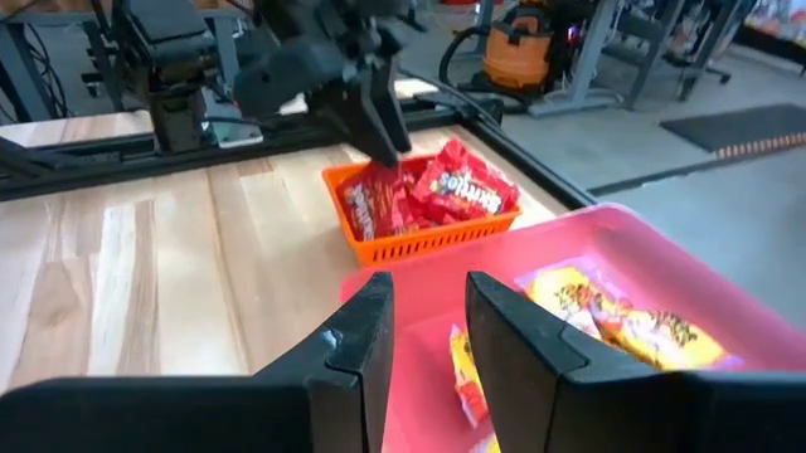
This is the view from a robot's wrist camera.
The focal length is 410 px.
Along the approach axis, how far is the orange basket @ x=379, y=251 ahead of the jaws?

18.9 centimeters

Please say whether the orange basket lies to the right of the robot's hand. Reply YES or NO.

NO

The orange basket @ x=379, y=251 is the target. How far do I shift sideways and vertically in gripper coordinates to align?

2.8 centimeters left / 7.4 centimeters down

